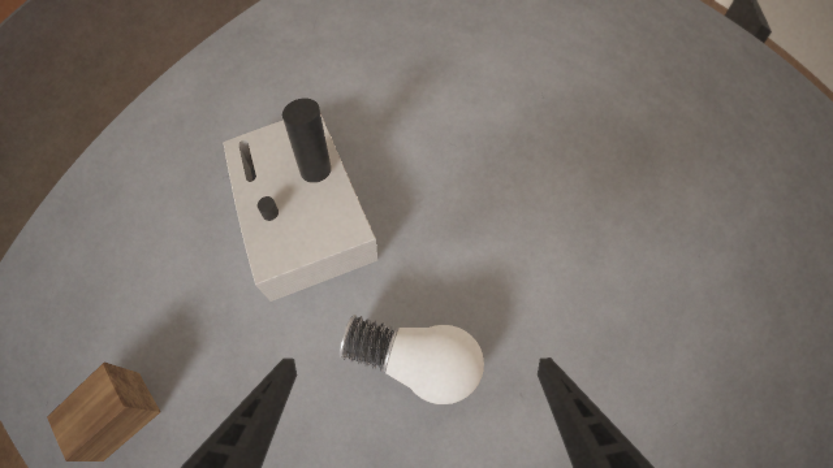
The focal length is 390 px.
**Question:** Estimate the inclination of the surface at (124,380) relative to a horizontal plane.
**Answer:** 90°

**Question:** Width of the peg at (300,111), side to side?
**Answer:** 2.0 cm

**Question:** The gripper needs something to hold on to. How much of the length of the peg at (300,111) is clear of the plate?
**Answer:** 5.3 cm

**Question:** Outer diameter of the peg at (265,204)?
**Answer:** 1.1 cm

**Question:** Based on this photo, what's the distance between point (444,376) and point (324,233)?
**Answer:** 10.4 cm

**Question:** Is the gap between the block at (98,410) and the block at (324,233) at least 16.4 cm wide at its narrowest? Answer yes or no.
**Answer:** no

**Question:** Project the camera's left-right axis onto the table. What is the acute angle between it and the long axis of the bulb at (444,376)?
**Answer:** 16°

